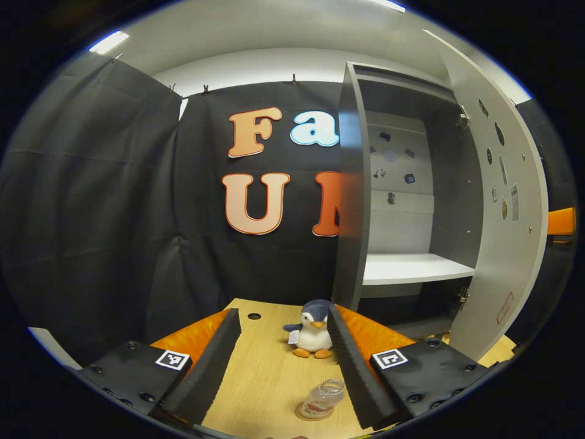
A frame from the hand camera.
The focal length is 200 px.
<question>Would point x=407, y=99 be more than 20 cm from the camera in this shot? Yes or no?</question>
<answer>yes</answer>
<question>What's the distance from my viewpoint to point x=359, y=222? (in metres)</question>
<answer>0.395 m or so.</answer>
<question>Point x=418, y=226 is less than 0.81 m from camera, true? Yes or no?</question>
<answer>yes</answer>
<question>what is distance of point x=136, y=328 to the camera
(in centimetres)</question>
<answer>The depth is 53.9 cm.</answer>
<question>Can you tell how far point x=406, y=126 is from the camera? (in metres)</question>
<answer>It's about 0.629 m away.</answer>
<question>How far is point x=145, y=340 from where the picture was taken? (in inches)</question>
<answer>Estimated at 21.9 in.</answer>
